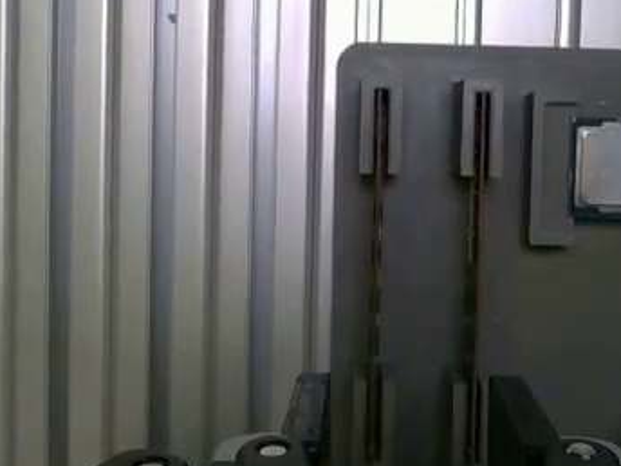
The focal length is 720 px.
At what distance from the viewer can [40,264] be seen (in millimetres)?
288

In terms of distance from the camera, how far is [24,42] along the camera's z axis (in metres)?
0.279

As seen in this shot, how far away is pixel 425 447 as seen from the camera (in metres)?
0.282

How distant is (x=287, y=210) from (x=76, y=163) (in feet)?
0.277

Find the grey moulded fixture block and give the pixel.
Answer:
[504, 329]

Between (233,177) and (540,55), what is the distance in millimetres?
128

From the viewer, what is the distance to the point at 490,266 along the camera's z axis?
27.3cm

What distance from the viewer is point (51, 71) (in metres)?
0.280

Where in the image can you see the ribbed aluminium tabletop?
(53, 186)

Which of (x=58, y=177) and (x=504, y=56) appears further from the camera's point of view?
(x=58, y=177)

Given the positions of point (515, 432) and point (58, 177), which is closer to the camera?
point (515, 432)

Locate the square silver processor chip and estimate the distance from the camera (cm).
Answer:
[620, 168], 25.5 cm

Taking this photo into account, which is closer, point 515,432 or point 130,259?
point 515,432

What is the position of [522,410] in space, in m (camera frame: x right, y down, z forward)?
(0.040, 0.033, 0.134)

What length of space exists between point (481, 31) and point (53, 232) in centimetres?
18.5

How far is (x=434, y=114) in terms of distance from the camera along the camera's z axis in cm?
26.7

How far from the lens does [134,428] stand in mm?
294

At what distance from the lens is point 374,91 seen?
0.833ft

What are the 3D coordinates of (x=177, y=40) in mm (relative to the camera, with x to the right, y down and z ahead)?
(-51, -75, 276)

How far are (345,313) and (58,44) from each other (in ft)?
0.501
